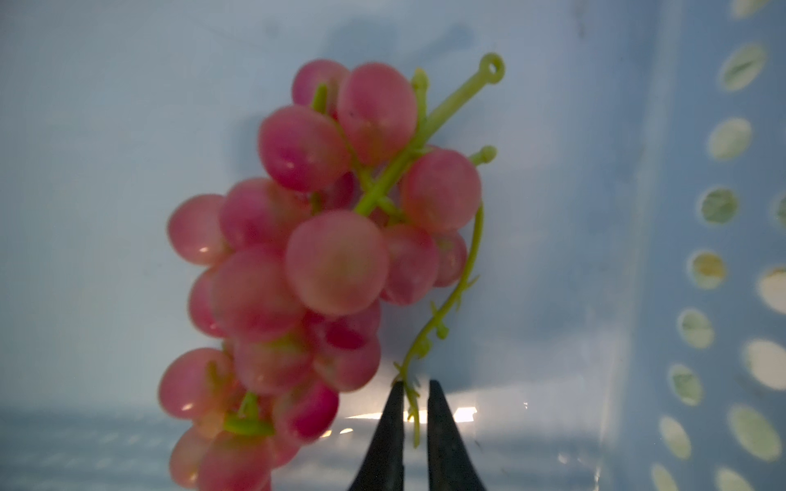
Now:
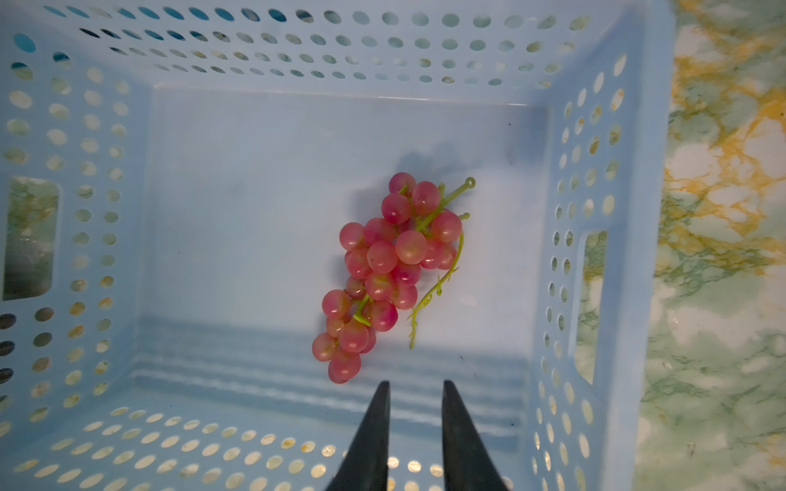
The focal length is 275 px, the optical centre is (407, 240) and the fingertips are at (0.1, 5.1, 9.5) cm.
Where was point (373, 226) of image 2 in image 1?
[245, 202]
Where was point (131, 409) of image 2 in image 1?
out of view
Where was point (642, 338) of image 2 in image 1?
out of view
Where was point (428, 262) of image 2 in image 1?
[402, 286]
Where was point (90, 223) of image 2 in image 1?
out of view
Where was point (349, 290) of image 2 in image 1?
[232, 346]
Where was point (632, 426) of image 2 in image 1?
out of view
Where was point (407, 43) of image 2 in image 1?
out of view
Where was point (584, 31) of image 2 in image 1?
out of view
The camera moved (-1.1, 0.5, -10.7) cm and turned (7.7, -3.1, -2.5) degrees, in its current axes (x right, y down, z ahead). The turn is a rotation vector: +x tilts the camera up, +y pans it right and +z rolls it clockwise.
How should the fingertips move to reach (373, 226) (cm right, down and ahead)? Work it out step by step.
Match in image 1: (245, 202)
Lens distortion: small
Without the rotation = (245, 202) rotated by (-7.7, 3.1, 2.5) degrees = (267, 233)
Shift in x = 267 − 373 = -106 px
Pixels from centre = 267 − 407 = -140 px
Depth = (focal length × move right − pixels from centre × move ahead) ÷ shift = (275 × (-1.1) − (-140) × (-10.7)) ÷ (-106) = (-302.5 − 1498) ÷ (-106) = -1800.5 ÷ (-106) = 17.0 cm
Right of the camera = (x − centre x) × depth ÷ focal length = (373 − 407) × 17.0 ÷ 275 = -2.1 cm
Down from the camera = (y − centre y) × depth ÷ focal length = (226 − 240) × 17.0 ÷ 275 = -0.9 cm
From the fingertips = (right, down, depth) − fingertips = (-2.1, -0.9, 17.0) − (0.1, 5.1, 9.5) = (-2.2, -6.0, 7.5) cm
Would closing now pinch that exact spot? no
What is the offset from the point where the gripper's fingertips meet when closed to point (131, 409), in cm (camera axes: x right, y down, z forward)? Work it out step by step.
Match in image 1: out of view, so can't triangulate
Estimated depth ≈ 19.1 cm
Right of the camera ≈ -19.4 cm
Down from the camera ≈ 11.0 cm
From the fingertips = (right, down, depth) − fingertips = (-19.4, 11.0, 19.1) − (0.1, 5.1, 9.5) = (-19.5, 5.9, 9.6) cm
Would closing now pinch that exact spot? no
